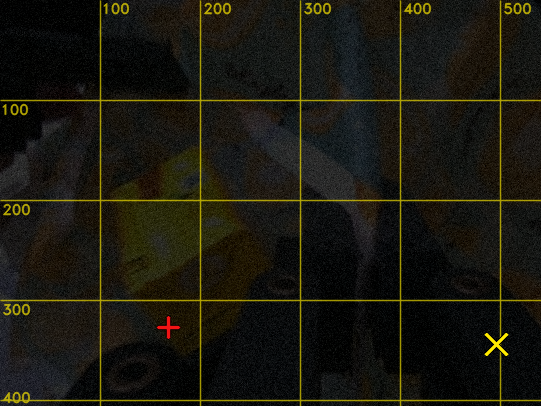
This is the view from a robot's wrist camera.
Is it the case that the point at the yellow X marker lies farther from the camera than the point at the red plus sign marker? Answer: no
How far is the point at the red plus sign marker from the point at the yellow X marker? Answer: 98 mm
